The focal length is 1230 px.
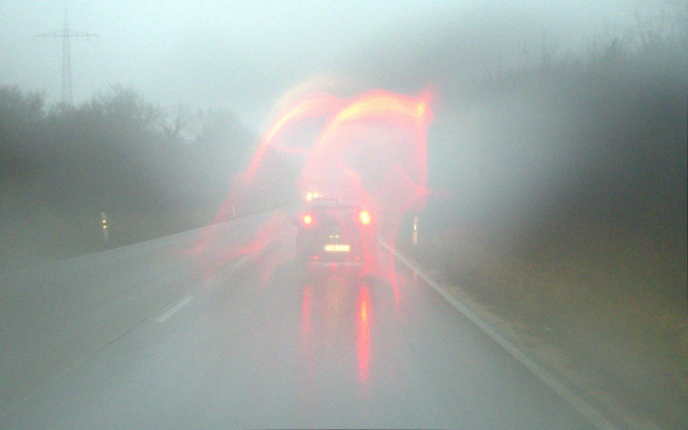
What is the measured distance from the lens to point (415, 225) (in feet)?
121

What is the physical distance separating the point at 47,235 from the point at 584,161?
1693 centimetres

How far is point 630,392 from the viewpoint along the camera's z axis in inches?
379

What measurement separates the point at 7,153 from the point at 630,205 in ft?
69.1

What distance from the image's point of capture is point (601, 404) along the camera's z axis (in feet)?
30.6

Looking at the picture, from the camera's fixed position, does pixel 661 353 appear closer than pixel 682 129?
Yes

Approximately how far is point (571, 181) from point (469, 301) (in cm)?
1594

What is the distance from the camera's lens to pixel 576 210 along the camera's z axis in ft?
110

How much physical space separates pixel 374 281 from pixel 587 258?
1070 centimetres

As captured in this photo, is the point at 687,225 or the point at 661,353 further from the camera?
the point at 687,225

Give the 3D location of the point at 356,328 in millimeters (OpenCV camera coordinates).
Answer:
(296, 2287, 24006)

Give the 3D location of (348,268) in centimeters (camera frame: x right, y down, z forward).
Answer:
(14, 113, 2394)

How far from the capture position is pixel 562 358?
12.1 m

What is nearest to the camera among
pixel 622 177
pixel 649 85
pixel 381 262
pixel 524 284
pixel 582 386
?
pixel 582 386

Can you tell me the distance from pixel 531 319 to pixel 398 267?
8.71m

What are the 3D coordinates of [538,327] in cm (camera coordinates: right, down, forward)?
(238, 141, 1488)

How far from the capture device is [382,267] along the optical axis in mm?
23851

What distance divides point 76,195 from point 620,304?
110ft

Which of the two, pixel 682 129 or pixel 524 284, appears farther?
pixel 682 129

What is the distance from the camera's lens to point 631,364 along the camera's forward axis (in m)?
11.0

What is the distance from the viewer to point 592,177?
33558 mm

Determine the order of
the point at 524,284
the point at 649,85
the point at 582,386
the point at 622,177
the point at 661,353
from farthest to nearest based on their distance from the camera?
the point at 622,177, the point at 649,85, the point at 524,284, the point at 661,353, the point at 582,386

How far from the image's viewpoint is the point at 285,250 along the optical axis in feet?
78.7
